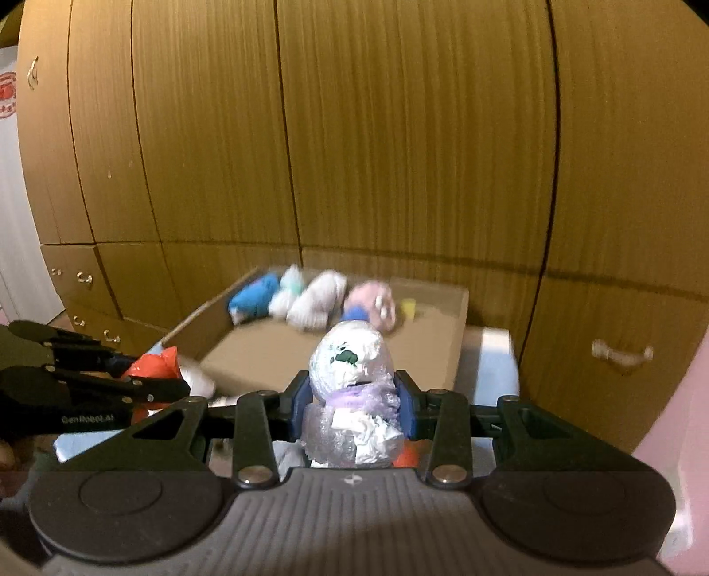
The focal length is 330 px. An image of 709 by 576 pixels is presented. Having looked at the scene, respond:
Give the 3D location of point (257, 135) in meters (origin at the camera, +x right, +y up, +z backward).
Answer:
(-0.128, 0.215, -0.379)

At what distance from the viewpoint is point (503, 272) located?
0.354 meters

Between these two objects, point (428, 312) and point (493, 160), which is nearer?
point (493, 160)

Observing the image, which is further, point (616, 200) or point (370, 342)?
point (616, 200)

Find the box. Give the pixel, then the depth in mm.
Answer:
[266, 354], 363 mm

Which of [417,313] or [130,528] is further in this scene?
[417,313]

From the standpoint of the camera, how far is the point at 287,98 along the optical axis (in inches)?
13.43

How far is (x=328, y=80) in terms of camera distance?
12.47 inches

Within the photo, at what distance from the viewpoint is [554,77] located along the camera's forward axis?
23.1 centimetres

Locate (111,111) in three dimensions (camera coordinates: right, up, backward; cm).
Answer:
(-48.8, 37.5, -43.5)

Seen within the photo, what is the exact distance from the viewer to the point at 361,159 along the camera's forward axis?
35.2 centimetres

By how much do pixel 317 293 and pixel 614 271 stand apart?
1.205 ft

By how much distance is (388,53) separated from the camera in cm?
28.0

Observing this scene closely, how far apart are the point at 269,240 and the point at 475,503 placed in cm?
44.3

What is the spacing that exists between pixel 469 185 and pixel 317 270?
0.228m

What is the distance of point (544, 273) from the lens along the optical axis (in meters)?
0.335

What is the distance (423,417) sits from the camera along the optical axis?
0.294 ft

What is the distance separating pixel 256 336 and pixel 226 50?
1.307 feet
